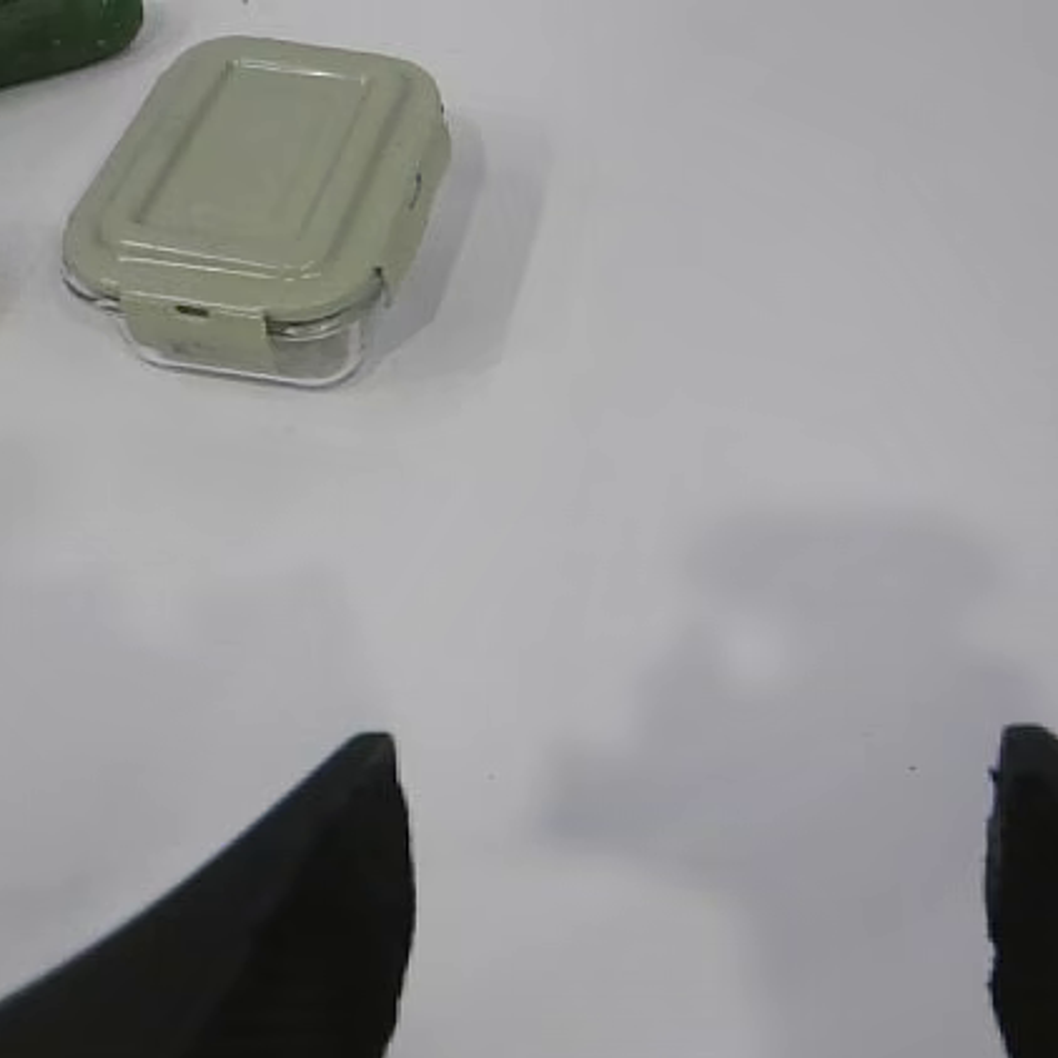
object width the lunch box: 10.6 centimeters
